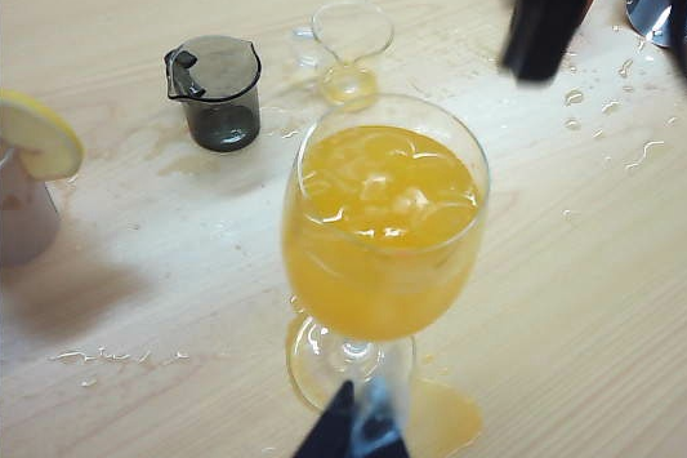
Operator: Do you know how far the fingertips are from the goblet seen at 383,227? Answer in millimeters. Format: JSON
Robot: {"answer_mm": 108}
